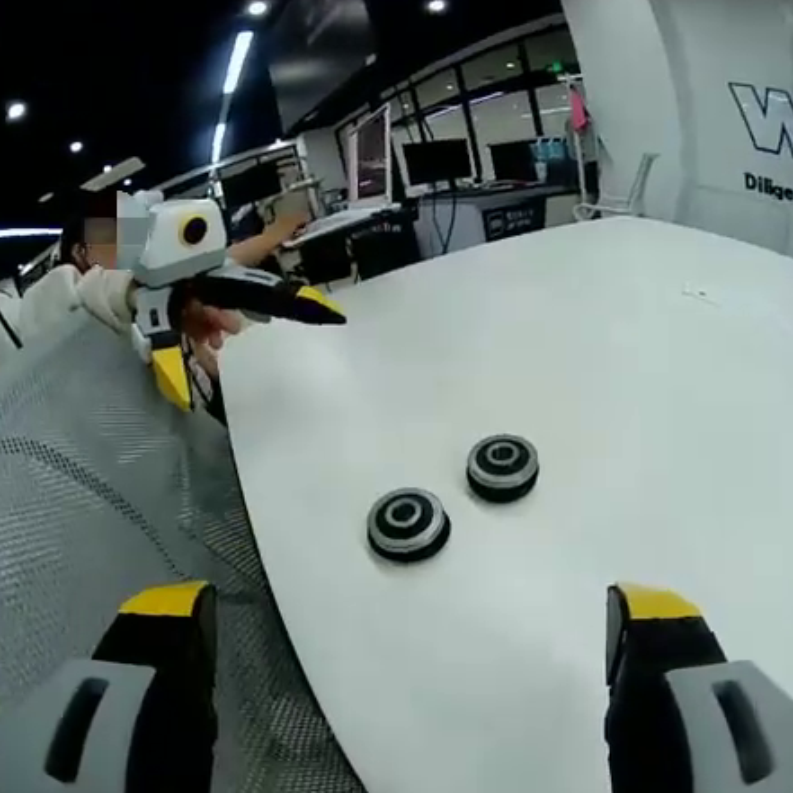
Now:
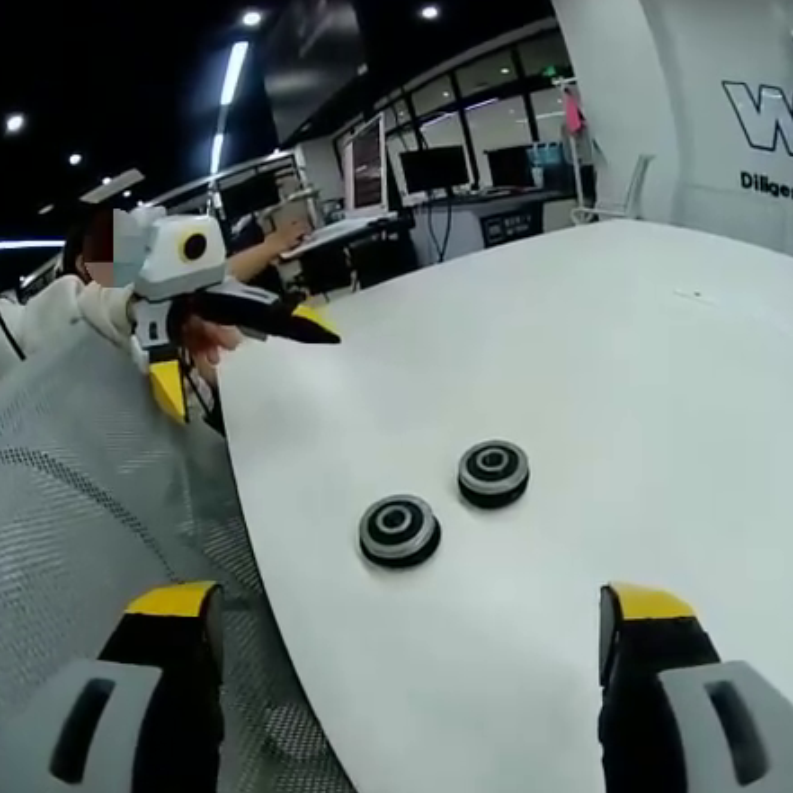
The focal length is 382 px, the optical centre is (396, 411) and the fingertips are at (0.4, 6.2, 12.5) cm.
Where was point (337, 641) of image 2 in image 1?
[343, 636]
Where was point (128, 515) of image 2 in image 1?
[129, 506]
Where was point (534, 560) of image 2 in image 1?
[544, 556]
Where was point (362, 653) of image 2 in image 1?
[370, 649]
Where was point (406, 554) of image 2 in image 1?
[415, 548]
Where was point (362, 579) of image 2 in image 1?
[369, 573]
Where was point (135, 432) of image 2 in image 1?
[135, 421]
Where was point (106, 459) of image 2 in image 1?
[106, 449]
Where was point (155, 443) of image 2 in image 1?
[156, 432]
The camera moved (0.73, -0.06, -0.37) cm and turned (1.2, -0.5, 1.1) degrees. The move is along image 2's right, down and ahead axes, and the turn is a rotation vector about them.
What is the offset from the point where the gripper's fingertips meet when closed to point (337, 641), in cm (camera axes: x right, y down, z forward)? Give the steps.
Same point in image 1: (343, 636)
Lens distortion: too large to triangulate
Depth by eye ≈ 16.4 cm
Right of the camera ≈ -3.0 cm
Down from the camera ≈ 11.5 cm
Offset = (right, down, depth) − fingertips = (-3.0, 11.5, 16.4) − (0.4, 6.2, 12.5) = (-3.4, 5.3, 3.9) cm
Would the fingertips close on that exact spot? no
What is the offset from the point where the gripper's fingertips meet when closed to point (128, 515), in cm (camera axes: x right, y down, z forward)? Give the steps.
Same point in image 1: (129, 506)
Lens distortion: too large to triangulate
Depth by eye ≈ 19.8 cm
Right of the camera ≈ -17.5 cm
Down from the camera ≈ 6.8 cm
Offset = (right, down, depth) − fingertips = (-17.5, 6.8, 19.8) − (0.4, 6.2, 12.5) = (-17.9, 0.6, 7.3) cm
Would the fingertips close on that exact spot? no
